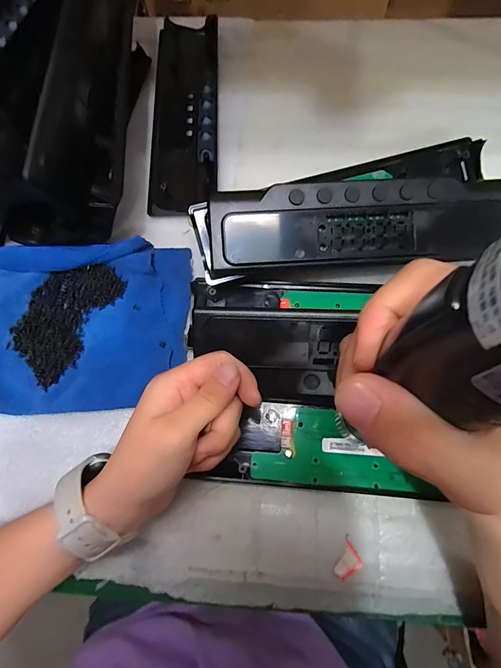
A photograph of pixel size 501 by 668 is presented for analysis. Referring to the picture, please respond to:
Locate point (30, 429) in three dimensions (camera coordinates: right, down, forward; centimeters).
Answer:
(-17.9, 7.8, 29.9)

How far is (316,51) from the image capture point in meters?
0.410

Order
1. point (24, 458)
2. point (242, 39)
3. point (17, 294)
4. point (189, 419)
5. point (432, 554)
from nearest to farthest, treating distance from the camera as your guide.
1. point (189, 419)
2. point (432, 554)
3. point (24, 458)
4. point (17, 294)
5. point (242, 39)

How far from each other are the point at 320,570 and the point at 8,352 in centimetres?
30.0

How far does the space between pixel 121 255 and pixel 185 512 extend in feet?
0.716

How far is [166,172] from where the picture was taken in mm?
352

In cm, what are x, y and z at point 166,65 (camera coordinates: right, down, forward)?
(-9.2, -29.3, 40.0)

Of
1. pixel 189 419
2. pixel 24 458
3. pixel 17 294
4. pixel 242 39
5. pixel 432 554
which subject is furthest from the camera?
pixel 242 39

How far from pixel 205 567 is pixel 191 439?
121 millimetres

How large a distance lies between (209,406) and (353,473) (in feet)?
0.411

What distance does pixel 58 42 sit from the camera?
26.0 centimetres

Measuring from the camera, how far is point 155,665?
0.329m

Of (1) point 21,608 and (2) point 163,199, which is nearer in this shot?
(1) point 21,608

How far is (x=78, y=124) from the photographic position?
0.282 meters

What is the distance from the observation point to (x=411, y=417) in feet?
0.345

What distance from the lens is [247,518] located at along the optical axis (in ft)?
0.897

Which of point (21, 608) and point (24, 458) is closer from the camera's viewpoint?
point (21, 608)

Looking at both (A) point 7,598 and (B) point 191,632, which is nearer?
(A) point 7,598

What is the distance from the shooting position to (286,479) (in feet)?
0.891

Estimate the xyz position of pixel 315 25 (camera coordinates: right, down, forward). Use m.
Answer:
(0.076, -0.360, 0.428)

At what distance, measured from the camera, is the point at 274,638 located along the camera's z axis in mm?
336

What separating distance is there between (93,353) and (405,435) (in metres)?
0.269

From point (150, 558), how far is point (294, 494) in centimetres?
11.5
